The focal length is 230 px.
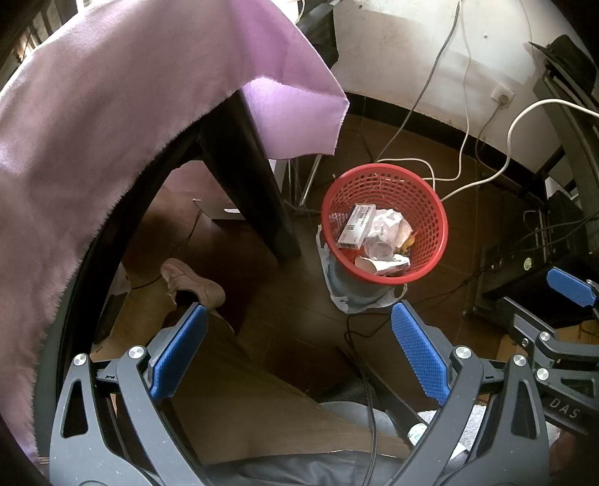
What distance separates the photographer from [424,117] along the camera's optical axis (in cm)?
79.3

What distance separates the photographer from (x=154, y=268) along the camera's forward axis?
800 millimetres

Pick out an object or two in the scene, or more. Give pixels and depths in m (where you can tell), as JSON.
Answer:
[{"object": "white carton", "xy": [358, 224], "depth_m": 0.391}, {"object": "red mesh basket", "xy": [438, 209]}, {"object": "purple cloth", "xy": [131, 123], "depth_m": 0.096}]

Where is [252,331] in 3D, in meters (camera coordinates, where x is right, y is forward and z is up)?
(-0.152, 0.691, -0.296)

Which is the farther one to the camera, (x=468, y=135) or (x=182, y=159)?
(x=468, y=135)

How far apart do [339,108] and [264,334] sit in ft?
2.15

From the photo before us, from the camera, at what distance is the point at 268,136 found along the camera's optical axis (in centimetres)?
30.0

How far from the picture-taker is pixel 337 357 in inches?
25.13

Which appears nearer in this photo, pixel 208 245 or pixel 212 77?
pixel 212 77

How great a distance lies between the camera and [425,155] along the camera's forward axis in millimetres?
832

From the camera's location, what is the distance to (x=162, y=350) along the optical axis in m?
0.07

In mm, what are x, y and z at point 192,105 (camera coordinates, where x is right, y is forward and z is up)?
(-79, 135, 99)

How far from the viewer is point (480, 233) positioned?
69.2 centimetres

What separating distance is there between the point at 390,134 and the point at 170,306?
1150 mm

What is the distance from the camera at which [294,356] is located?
651 mm

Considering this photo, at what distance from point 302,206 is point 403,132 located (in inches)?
23.61

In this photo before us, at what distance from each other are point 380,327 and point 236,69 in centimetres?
72.8

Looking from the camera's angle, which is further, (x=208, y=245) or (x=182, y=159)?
(x=208, y=245)
